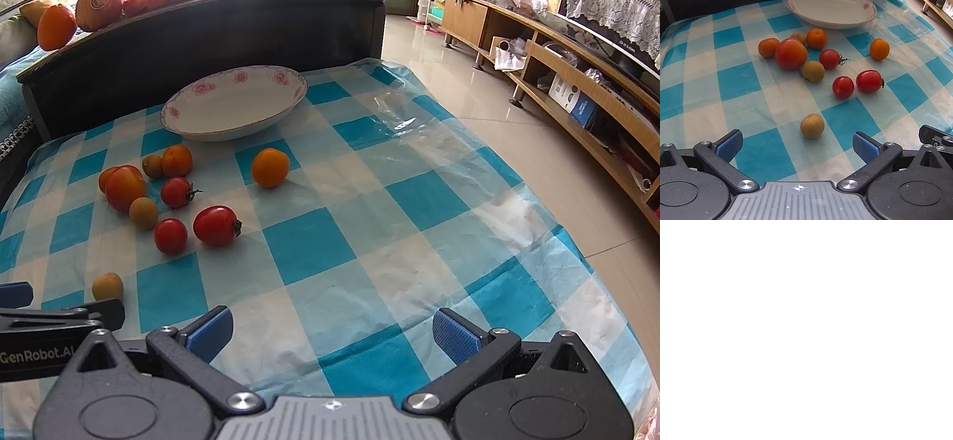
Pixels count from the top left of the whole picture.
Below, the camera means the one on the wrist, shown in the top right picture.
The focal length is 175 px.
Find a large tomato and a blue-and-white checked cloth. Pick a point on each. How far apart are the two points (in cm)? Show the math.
Large tomato: at (790, 53), depth ≈ 22.0 cm
Blue-and-white checked cloth: at (743, 80), depth ≈ 23.1 cm
Gap across the image ≈ 7.3 cm
Depth gap = 23.1 - 22.0 = 1.1 cm
Total distance = √(gap across the image² + depth gap²) = √(7.3² + 1.1²) = 7.4 cm
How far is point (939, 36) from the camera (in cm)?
29.0
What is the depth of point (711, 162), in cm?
7.3
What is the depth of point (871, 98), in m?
0.220
